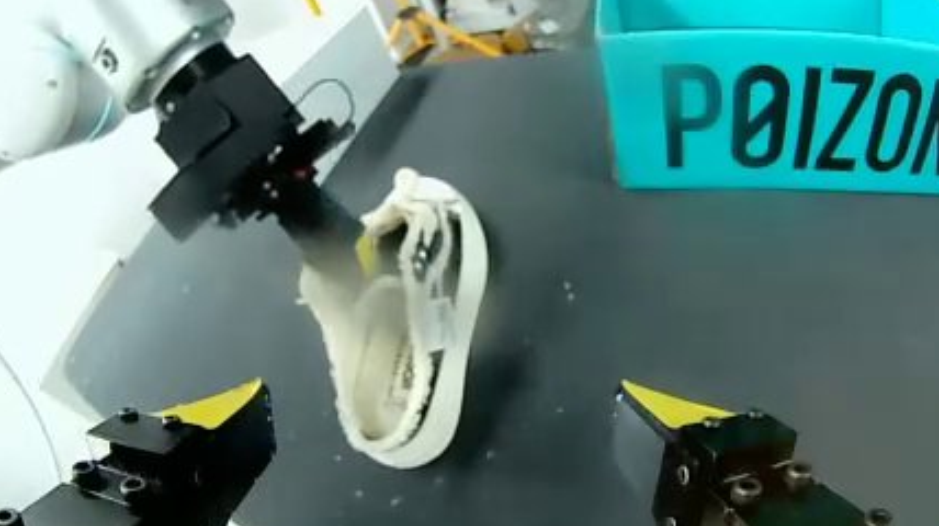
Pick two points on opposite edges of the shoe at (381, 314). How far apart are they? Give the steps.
Physical size ≈ 12.5 cm
Edges: (303, 299), (471, 332)
Size in the image = √((471 − 303)² + (332 − 299)²) = 171 px
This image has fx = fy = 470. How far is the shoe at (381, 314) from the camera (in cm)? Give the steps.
Depth = focal length × physical size ÷ size in the image = 470 × 12.5 ÷ 171 = 34.4 cm
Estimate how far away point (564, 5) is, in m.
1.749
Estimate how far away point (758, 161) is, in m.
0.328
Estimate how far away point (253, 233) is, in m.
0.576
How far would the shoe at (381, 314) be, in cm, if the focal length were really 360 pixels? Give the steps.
Depth = focal length × physical size ÷ size in the image = 360 × 12.5 ÷ 171 = 26.3 cm
